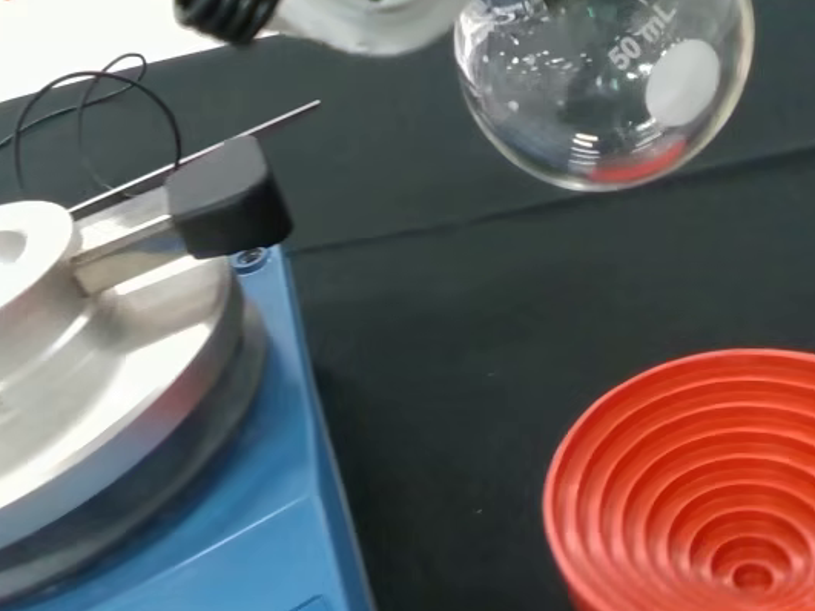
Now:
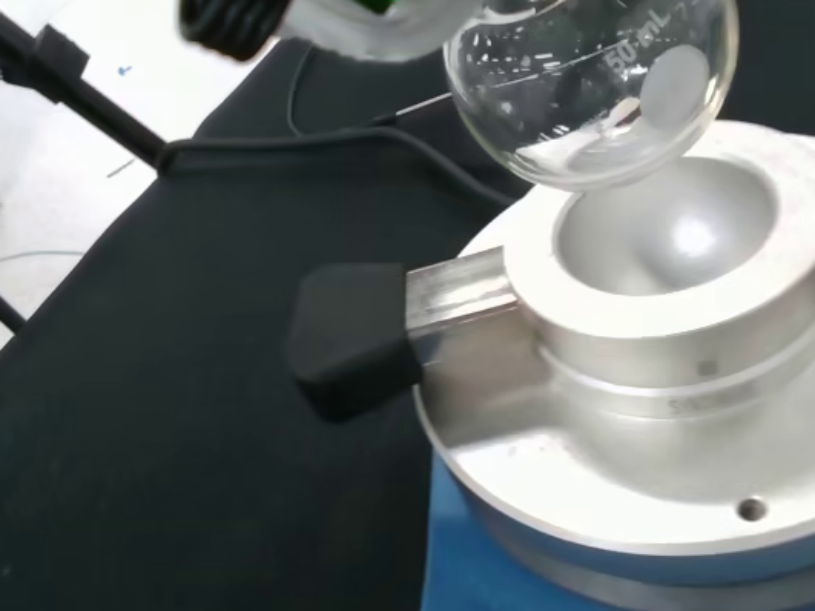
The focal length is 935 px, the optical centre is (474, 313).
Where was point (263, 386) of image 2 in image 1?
out of view
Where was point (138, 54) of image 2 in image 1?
out of view
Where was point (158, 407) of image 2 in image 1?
out of view
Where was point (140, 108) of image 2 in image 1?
out of view
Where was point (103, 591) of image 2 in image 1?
out of view
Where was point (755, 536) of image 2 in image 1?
out of view
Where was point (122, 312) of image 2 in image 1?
out of view
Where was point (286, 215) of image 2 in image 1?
out of view
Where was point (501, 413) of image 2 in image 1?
out of view
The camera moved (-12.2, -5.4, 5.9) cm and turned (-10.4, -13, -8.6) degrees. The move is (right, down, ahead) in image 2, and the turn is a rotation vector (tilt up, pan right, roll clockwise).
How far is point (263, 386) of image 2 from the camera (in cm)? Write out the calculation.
In image 1: out of view, so can't triangulate
Depth ≈ 40.4 cm
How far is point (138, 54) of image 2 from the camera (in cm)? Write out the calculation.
In image 1: out of view, so can't triangulate
Depth ≈ 257.5 cm
